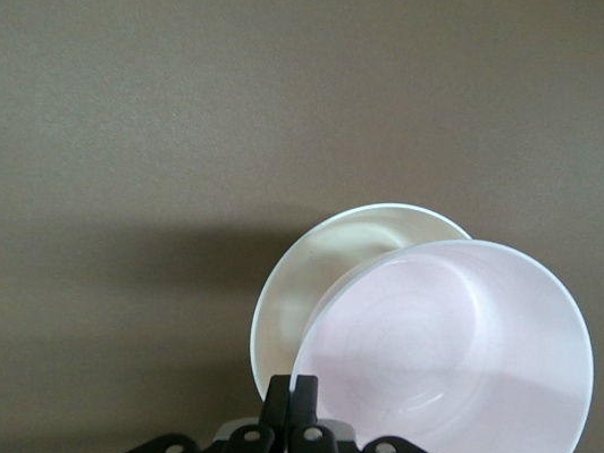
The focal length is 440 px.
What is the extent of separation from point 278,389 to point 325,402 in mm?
50

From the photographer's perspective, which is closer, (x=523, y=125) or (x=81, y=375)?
(x=81, y=375)

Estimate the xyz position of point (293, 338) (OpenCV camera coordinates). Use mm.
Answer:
(-4, 58, 224)

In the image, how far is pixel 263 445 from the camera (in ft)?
0.37

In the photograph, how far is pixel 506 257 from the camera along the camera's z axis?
0.15 meters

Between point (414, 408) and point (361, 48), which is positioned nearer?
point (414, 408)

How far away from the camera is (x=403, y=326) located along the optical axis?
194 millimetres

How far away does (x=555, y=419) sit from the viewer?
0.524ft

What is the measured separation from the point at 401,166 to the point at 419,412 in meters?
0.12

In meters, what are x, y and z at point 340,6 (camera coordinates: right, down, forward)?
(0.018, -0.106, 0.212)

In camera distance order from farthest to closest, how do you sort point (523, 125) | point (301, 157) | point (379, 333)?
point (523, 125), point (301, 157), point (379, 333)

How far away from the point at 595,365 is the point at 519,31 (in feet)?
0.69

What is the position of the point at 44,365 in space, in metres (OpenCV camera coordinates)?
(-0.117, 0.063, 0.203)

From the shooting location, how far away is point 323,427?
0.395ft

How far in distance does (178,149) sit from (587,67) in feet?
0.75

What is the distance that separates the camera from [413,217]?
22.8 centimetres

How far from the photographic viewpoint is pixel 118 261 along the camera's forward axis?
0.672 feet

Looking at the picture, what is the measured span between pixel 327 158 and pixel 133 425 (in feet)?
0.53

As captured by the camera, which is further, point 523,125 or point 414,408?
point 523,125

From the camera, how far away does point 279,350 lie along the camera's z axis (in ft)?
0.73

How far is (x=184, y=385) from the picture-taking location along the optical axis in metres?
0.22

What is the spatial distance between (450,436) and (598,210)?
0.17m

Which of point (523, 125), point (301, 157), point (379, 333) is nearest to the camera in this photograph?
point (379, 333)
